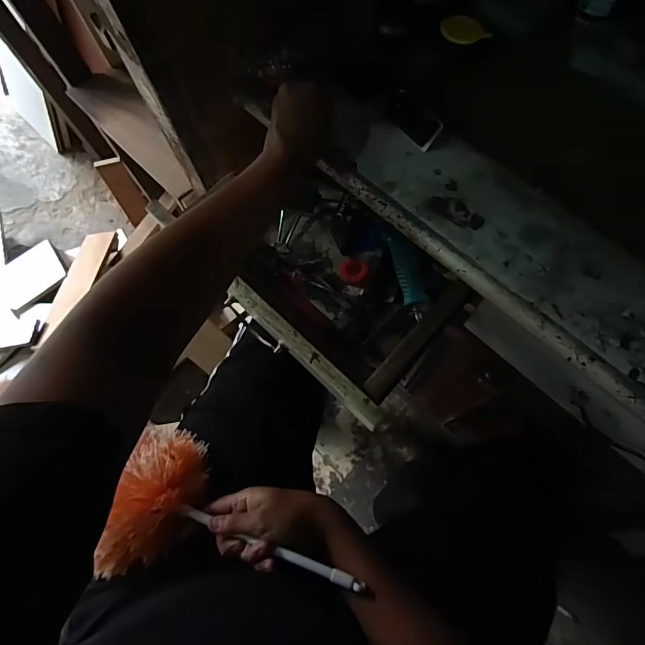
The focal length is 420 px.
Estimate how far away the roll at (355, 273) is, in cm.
60.1
